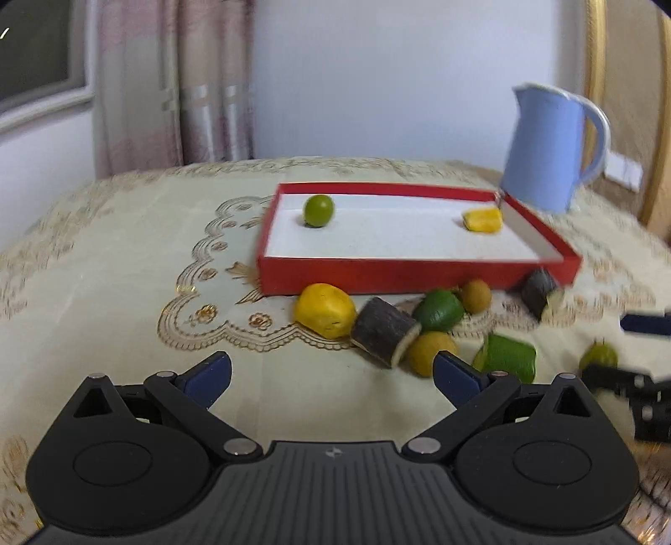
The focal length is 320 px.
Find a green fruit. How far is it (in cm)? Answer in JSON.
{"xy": [441, 311], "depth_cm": 20.3}
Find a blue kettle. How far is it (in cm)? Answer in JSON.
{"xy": [541, 175], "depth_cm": 45.1}
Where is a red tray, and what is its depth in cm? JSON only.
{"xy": [390, 237], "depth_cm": 33.1}
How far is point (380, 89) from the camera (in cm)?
100.9
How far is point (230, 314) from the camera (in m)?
0.23
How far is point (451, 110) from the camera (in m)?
0.97
